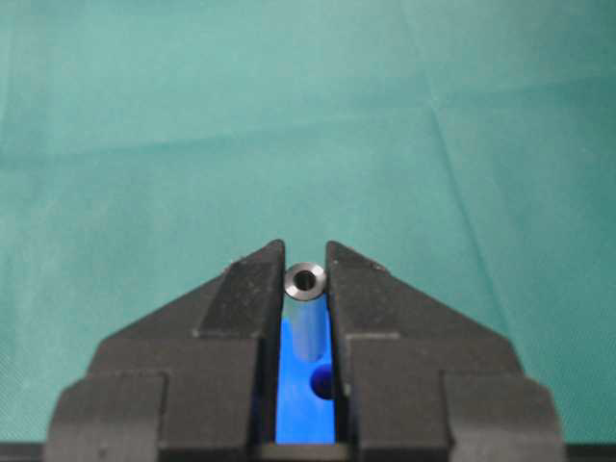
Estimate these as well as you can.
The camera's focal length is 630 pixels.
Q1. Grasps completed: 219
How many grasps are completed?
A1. 219 grasps are completed.

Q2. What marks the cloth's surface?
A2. The green cloth has fold creases running across it.

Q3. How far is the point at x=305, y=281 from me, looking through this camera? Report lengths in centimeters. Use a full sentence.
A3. The distance from the camera to the point at x=305, y=281 is 15.9 centimetres.

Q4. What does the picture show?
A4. A dark two-fingered gripper is positioned around a light-tipped blue object, with a bright blue piece that has a dark round spot below it, over a green cloth.

